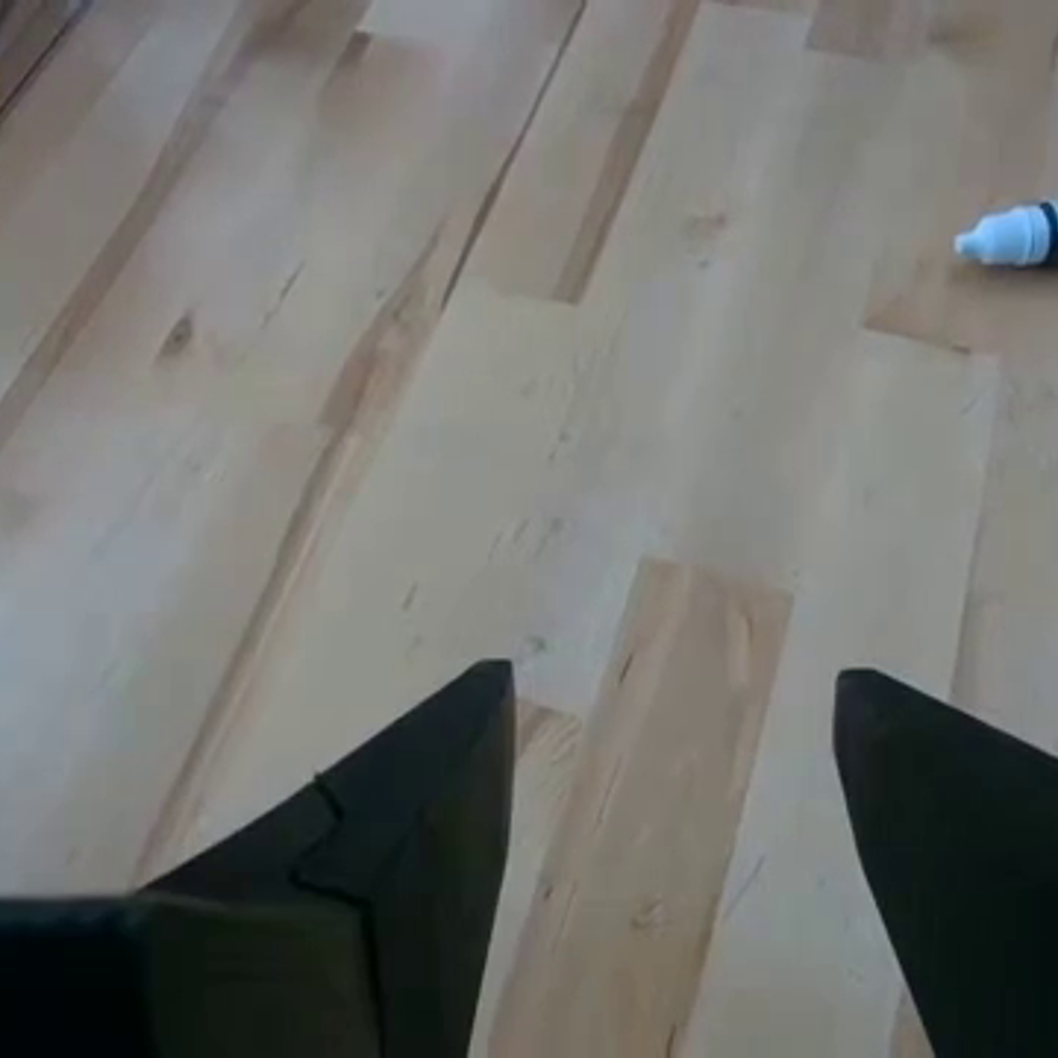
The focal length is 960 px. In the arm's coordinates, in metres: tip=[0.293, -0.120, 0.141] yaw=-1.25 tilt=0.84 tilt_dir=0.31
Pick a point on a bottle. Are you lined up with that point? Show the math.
Bottle: at (1056, 233)
Spot straight below the gripper: (631, 886)
Offset right in the image ≈ 0.130 m
Offset up in the image ≈ 0.180 m
Image right, in the arm's axes = (cos(yaw), sin(yaw)) = (cos(-1.25), sin(-1.25)) = (0.315, -0.949)
Image up, in the arm's axes = (-sin(yaw), cos(yaw)) = (0.949, 0.315)
Move = offset right · image right + offset up · image up = 0.130 · (0.315, -0.949) + 0.180 · (0.949, 0.315) = (0.212, -0.067) m
Goal = tip + move = (0.293, -0.120) + (0.212, -0.067) = (0.505, -0.187) m
Distance to move = √(0.212² + (-0.067)²) = 0.222 m
Lined up (within 0.02 m)? 0.222 ≥ 0.02, so no
